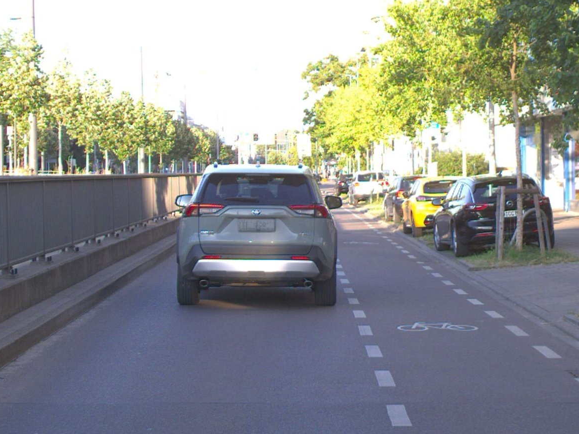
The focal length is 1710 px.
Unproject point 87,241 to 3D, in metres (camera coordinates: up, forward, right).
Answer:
(-0.33, 22.40, -2.64)

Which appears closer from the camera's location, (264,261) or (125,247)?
(264,261)

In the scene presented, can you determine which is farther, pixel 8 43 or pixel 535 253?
pixel 8 43

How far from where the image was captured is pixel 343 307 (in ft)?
63.8

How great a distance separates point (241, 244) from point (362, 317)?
1603 millimetres

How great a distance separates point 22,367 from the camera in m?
13.9

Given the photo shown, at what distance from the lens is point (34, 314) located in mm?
16844

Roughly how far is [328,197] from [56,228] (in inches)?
125

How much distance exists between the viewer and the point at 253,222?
1875 cm

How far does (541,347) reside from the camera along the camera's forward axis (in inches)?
614

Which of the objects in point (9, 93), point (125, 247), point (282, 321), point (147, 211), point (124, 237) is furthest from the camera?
point (9, 93)

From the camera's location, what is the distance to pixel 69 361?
14.4 metres

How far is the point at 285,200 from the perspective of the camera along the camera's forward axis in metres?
20.3

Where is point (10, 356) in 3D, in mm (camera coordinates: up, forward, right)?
(-1089, 13458, -2188)

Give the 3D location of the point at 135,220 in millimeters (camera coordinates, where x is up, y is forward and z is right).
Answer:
(-62, 28198, -2529)

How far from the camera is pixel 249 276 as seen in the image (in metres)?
18.8

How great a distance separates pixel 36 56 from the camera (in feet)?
205

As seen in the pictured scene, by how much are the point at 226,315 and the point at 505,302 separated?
13.6 feet

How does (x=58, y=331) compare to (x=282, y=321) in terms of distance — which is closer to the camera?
(x=58, y=331)

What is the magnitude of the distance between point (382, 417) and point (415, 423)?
0.25 metres

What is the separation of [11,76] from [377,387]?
40998 mm

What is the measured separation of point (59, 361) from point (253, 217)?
15.7 feet

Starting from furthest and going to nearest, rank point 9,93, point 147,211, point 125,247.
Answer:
point 9,93, point 147,211, point 125,247
